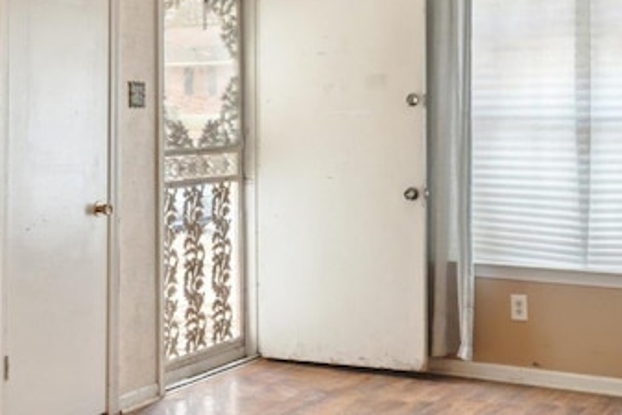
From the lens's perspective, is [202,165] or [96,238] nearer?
[96,238]

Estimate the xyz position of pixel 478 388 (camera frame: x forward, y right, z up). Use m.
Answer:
(5.07, 0.80, -0.86)

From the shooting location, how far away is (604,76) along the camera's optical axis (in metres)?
4.88

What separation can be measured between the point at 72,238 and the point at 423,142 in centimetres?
182

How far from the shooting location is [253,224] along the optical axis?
18.2ft

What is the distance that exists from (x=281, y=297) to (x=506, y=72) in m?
1.63

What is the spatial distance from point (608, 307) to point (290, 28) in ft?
6.80

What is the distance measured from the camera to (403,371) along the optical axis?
5308 mm

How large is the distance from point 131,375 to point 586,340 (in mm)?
2134

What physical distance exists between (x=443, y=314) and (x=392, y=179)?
2.34ft

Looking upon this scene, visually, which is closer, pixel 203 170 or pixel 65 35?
pixel 65 35

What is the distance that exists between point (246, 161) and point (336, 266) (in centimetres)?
75

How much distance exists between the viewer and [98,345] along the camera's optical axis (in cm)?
439

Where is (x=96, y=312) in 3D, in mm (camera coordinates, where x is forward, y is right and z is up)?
(4375, -899, -441)

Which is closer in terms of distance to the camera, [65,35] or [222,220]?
[65,35]

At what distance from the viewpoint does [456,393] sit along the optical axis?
16.2 feet

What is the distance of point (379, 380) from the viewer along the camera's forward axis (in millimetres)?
5163

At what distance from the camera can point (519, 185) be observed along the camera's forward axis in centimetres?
510

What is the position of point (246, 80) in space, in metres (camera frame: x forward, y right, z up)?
(5.52, -0.34, 0.68)

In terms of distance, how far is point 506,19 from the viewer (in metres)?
5.07

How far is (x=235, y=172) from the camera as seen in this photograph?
5517 millimetres
